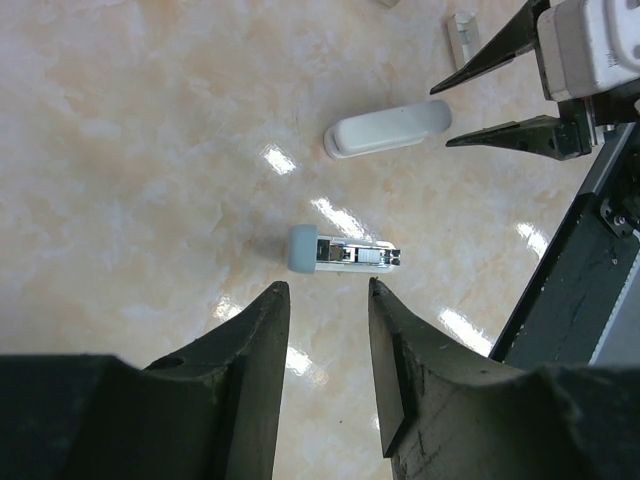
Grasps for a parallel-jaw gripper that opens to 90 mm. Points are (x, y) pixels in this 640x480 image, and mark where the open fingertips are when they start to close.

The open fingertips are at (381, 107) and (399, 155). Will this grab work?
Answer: Yes

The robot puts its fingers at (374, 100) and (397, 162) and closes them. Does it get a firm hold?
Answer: Yes

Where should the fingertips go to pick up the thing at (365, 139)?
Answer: [[375, 105], [388, 160]]

